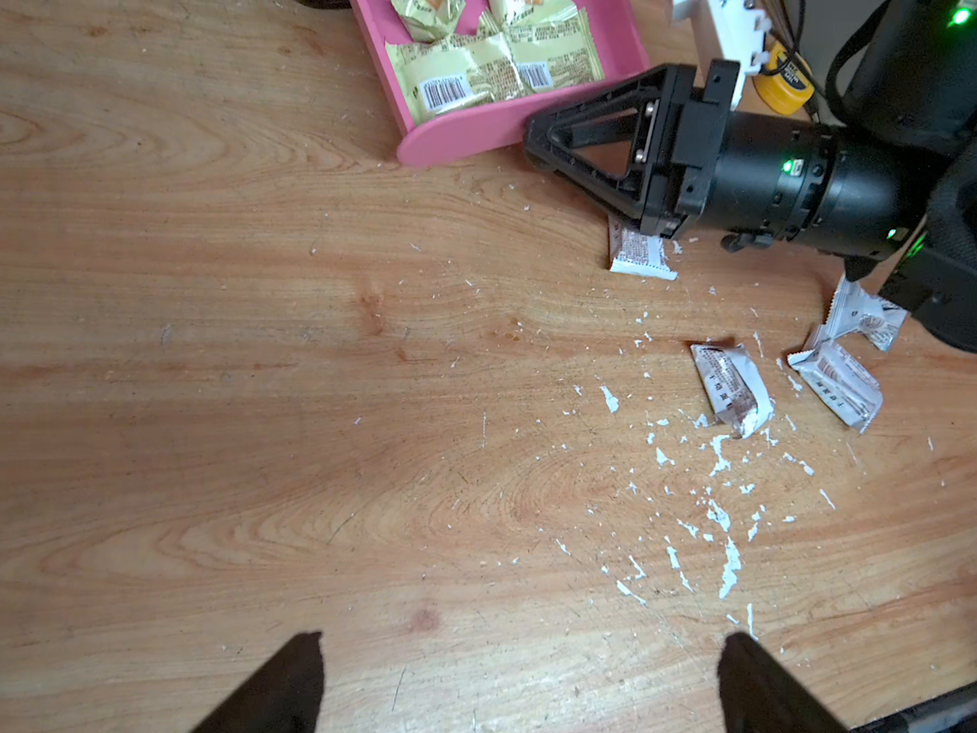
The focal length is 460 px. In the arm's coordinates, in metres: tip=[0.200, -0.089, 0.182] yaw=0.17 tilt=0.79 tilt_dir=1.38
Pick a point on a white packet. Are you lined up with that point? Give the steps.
White packet: pixel (728, 372)
Spot straight below the gripper: (411, 575)
Offset right in the picture: about 0.212 m
Offset up in the picture: about 0.124 m
Picture right, in the arm's axes = (cos(yaw), sin(yaw)) = (cos(0.17), sin(0.17)) = (0.986, 0.169)
Picture up, in the arm's axes = (-sin(yaw), cos(yaw)) = (-0.169, 0.986)
Move = offset right * picture right + offset up * picture up = 0.212 * (0.986, 0.169) + 0.124 * (-0.169, 0.986) = (0.188, 0.158) m
Target = tip + move = (0.200, -0.089) + (0.188, 0.158) = (0.388, 0.069) m
Length of the move = sqrt(0.188^2 + 0.158^2) = 0.246 m
Lined up (within 0.02 m)? 0.246 >= 0.02, so no
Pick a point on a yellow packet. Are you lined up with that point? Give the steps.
Yellow packet: pixel (461, 72)
Spot straight below the gripper: (411, 575)
Offset right in the picture: about 0.007 m
Offset up in the picture: about 0.268 m
Picture right, in the arm's axes = (cos(yaw), sin(yaw)) = (cos(0.17), sin(0.17)) = (0.986, 0.169)
Picture up, in the arm's axes = (-sin(yaw), cos(yaw)) = (-0.169, 0.986)
Move = offset right * picture right + offset up * picture up = 0.007 * (0.986, 0.169) + 0.268 * (-0.169, 0.986) = (-0.038, 0.265) m
Target = tip + move = (0.200, -0.089) + (-0.038, 0.265) = (0.162, 0.176) m
Length of the move = sqrt((-0.038)^2 + 0.265^2) = 0.268 m
Lined up (within 0.02 m)? 0.268 >= 0.02, so no
